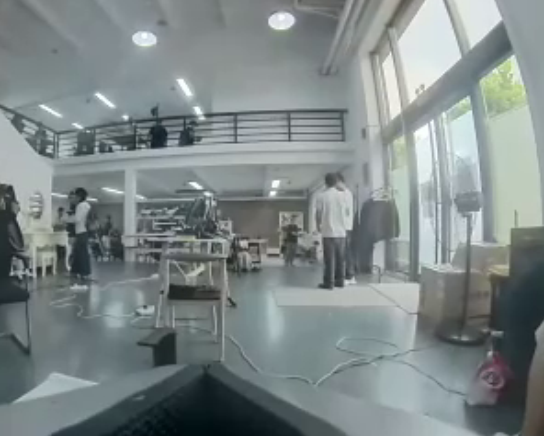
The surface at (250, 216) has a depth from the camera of 6.95 m.
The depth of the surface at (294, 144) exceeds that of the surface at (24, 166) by 2.26 m.
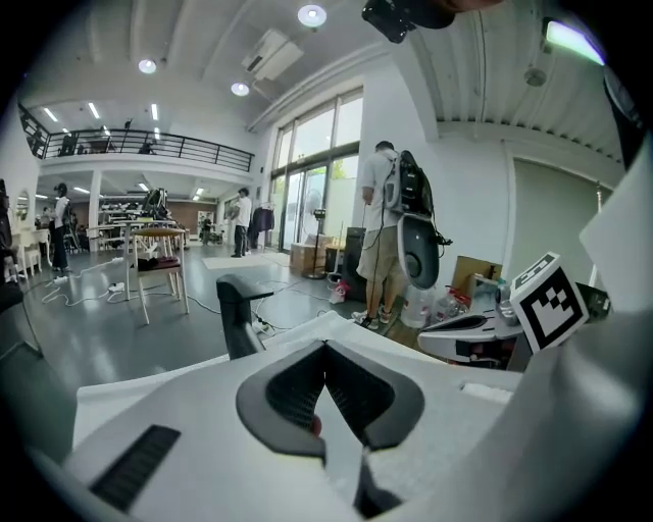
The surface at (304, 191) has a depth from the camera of 3.68 m.
